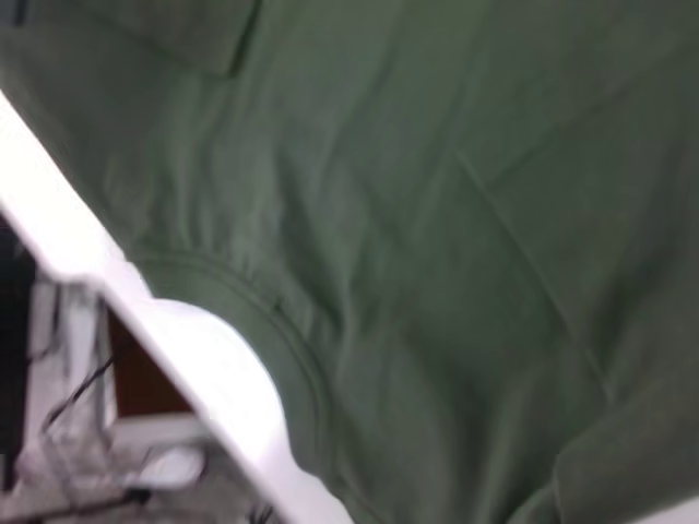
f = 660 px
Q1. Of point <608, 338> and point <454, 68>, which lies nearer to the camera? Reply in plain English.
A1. Comparing point <608, 338> and point <454, 68>, the smaller distance from the camera belongs to point <608, 338>.

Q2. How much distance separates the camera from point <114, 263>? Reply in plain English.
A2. The depth at point <114, 263> is 406 mm.

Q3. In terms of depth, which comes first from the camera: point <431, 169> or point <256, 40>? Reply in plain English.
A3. Checking point <431, 169> against point <256, 40>, the one with less depth is point <431, 169>.

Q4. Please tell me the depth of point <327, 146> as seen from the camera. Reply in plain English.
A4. The photo places point <327, 146> at a depth of 308 mm.

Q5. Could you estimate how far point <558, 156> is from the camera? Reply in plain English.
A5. The depth of point <558, 156> is 246 mm.

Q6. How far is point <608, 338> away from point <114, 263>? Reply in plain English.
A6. A straight line from point <608, 338> to point <114, 263> would be 294 mm long.

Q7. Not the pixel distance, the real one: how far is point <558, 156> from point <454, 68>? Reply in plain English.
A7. The Euclidean distance from point <558, 156> to point <454, 68> measures 60 mm.

